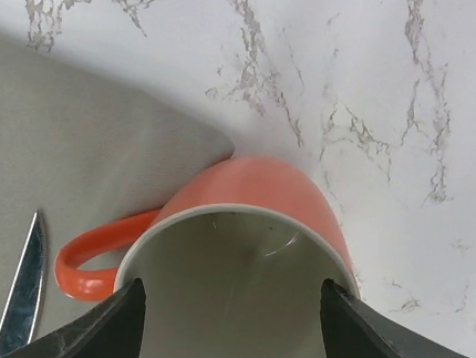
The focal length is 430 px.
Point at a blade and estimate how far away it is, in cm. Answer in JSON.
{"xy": [16, 328], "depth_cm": 22.5}
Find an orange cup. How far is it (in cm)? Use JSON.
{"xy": [233, 259], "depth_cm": 23.0}
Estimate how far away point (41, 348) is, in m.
0.090
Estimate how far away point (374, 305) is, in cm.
27.4
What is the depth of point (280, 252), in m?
0.235
